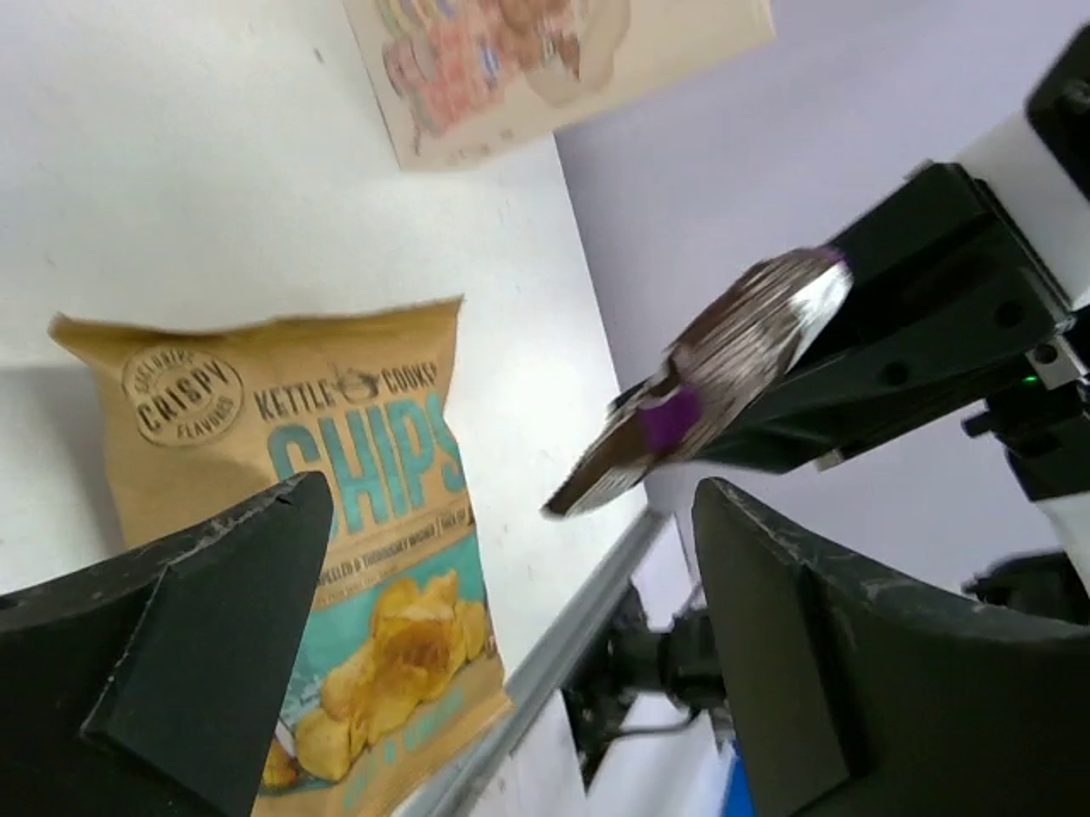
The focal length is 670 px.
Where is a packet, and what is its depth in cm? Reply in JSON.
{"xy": [758, 327], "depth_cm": 15.8}
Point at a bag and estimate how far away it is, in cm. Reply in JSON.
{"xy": [474, 77], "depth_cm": 47.0}
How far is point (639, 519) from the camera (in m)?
0.845
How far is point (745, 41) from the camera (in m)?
0.404
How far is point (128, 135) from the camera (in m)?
0.324
